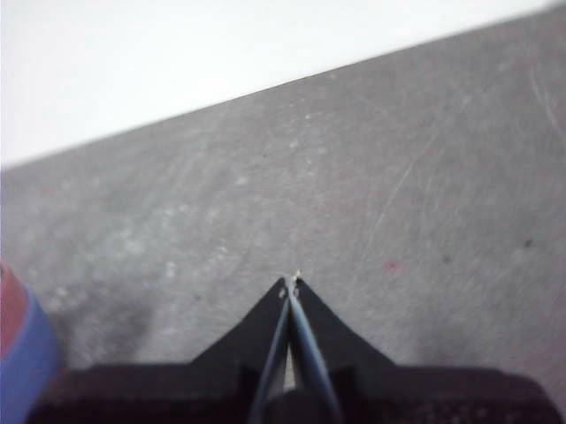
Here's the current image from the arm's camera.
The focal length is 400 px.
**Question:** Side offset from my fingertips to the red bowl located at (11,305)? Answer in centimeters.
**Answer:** left 16.9 cm

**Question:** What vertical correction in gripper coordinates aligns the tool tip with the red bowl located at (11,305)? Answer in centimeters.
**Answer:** down 6.8 cm

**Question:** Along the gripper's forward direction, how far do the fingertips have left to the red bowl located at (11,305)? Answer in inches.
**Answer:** 3.5 in

